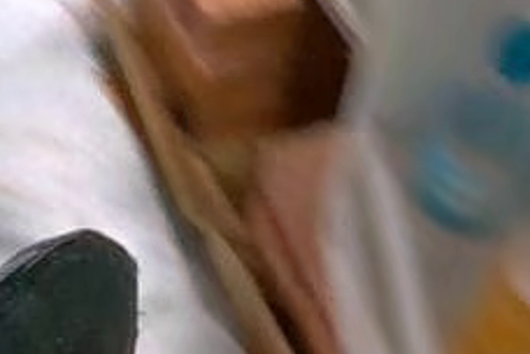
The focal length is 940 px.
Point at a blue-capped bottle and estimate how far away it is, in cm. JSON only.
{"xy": [482, 152], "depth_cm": 46.5}
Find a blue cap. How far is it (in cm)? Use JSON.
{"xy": [528, 57], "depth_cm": 42.3}
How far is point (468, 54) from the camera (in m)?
0.455
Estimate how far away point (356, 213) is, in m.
0.539
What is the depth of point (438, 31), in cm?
45.0
